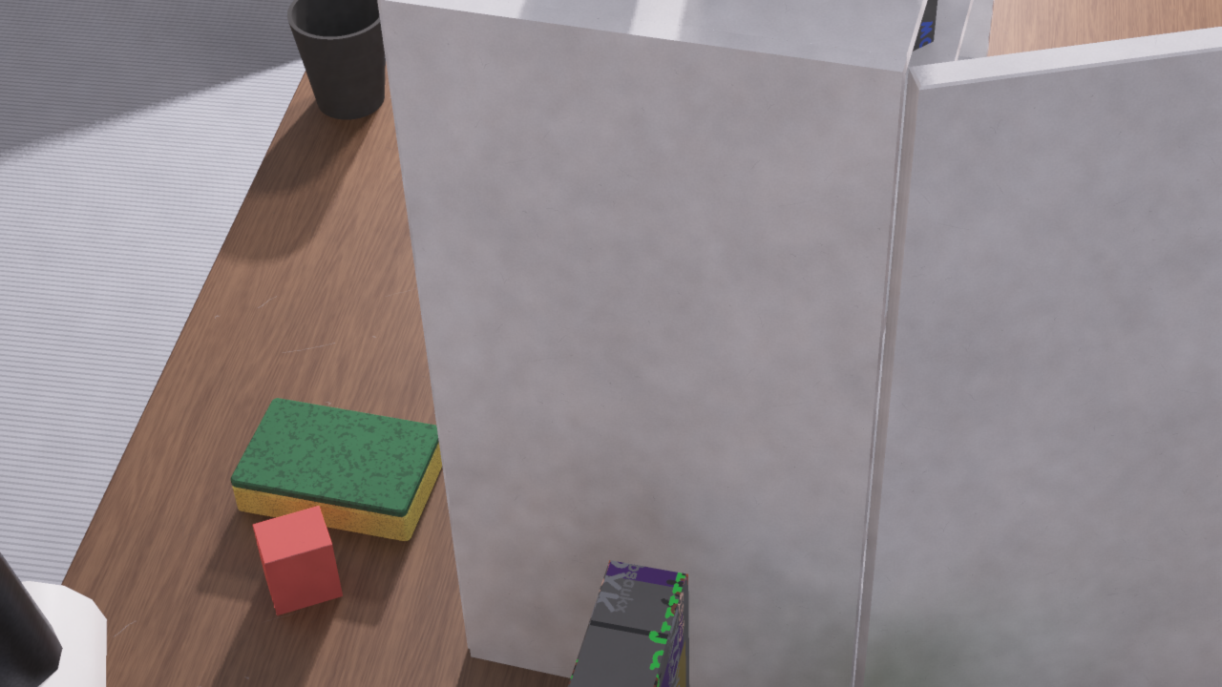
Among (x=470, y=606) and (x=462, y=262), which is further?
(x=470, y=606)

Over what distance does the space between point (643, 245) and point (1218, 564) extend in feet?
1.120

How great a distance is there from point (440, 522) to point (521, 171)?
1.215ft

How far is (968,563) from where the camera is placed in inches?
35.78

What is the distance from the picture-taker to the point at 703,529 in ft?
3.038

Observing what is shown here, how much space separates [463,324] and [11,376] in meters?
1.582

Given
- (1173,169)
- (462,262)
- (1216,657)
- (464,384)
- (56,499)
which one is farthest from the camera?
(56,499)

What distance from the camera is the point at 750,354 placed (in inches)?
32.96

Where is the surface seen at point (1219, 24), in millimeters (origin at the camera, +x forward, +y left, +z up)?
(1446, -450, 236)

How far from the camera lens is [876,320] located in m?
0.803

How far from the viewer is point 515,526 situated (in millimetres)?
965

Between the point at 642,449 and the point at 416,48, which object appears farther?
the point at 642,449

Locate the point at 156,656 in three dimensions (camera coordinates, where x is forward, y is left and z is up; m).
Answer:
(1.061, 0.247, -0.170)

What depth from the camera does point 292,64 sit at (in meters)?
2.752

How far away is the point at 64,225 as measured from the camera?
99.03 inches

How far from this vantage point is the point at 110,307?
2400mm

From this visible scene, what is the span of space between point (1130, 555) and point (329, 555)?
16.57 inches
